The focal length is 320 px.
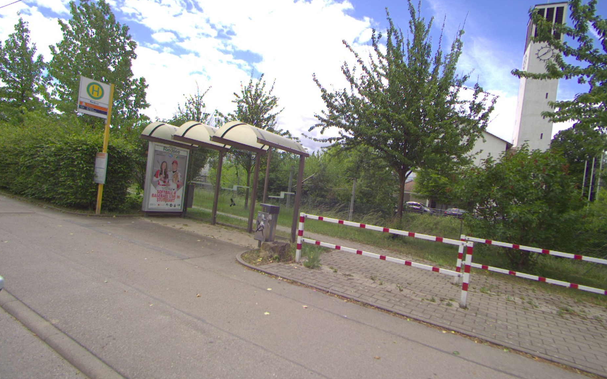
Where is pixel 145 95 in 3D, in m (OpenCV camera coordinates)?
(-6.79, -3.90, 14.22)

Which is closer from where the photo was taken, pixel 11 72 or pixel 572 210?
pixel 572 210

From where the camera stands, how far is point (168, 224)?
29.6 ft

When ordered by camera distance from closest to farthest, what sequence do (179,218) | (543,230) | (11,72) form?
(543,230)
(179,218)
(11,72)

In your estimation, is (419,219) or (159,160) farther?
(419,219)

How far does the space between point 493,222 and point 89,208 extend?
37.6 ft

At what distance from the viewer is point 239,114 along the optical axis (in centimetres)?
1852

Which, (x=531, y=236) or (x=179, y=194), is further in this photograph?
(x=179, y=194)

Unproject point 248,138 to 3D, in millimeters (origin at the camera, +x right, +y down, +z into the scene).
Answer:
(-1449, -1288, 8599)

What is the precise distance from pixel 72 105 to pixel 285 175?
35.5 meters

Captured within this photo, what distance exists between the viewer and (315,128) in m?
13.4

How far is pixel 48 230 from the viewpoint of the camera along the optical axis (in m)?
6.69

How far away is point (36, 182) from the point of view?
34.0 feet

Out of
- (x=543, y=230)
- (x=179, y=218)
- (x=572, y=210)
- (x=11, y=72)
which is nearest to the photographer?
(x=572, y=210)

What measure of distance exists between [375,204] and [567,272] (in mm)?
26549

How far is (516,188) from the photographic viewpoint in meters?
7.46

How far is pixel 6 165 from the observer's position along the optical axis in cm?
1198

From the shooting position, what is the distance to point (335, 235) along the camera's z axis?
10862 millimetres

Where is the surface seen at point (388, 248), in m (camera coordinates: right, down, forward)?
(2.54, 1.68, 9.63)

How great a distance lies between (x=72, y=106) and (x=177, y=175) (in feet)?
17.4

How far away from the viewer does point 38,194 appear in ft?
34.4

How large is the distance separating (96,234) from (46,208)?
399cm

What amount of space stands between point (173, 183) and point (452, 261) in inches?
337
